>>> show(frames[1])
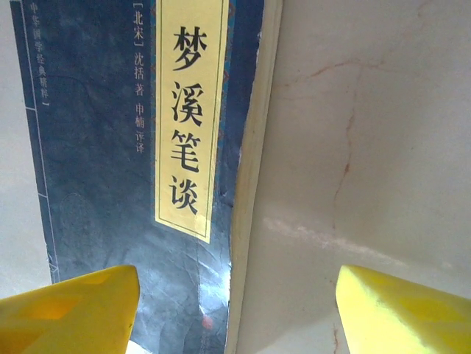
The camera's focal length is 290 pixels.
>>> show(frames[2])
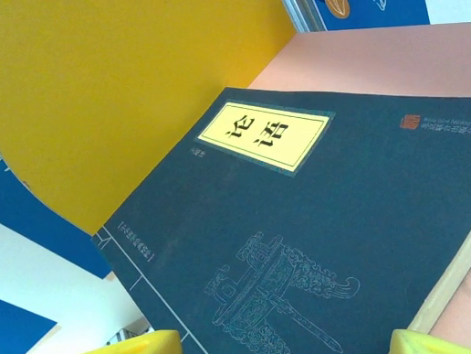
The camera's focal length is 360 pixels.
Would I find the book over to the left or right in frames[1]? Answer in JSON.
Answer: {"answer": "left"}
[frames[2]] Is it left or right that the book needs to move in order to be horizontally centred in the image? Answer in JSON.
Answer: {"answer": "left"}
